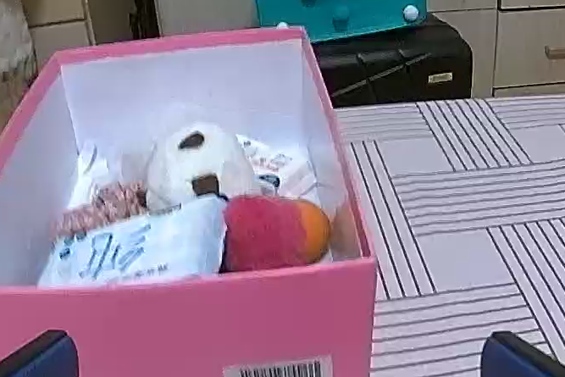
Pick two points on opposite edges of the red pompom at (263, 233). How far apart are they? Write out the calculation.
Physical size ≈ 4.6 cm
Edge pixels: (227, 233), (307, 233)
Size in pixels = 307 - 227 = 80 px
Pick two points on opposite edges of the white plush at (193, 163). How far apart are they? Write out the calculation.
Physical size ≈ 6.5 cm
Edge pixels: (148, 171), (245, 154)
Size in pixels = √((245 - 148)² + (171 - 154)²) = 98 px
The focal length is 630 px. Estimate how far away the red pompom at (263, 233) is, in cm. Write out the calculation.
Distance = focal length · physical size / size in pixels = 630 · 4.6 / 80 = 36.2 cm
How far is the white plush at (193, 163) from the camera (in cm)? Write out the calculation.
Distance = focal length · physical size / size in pixels = 630 · 6.5 / 98 = 41.8 cm
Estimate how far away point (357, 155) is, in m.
0.534
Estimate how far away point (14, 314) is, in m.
0.257
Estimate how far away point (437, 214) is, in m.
0.458
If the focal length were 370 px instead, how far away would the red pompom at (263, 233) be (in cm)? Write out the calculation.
Distance = focal length · physical size / size in pixels = 370 · 4.6 / 80 = 21.3 cm
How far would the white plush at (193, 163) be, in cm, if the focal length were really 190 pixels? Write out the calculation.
Distance = focal length · physical size / size in pixels = 190 · 6.5 / 98 = 12.6 cm
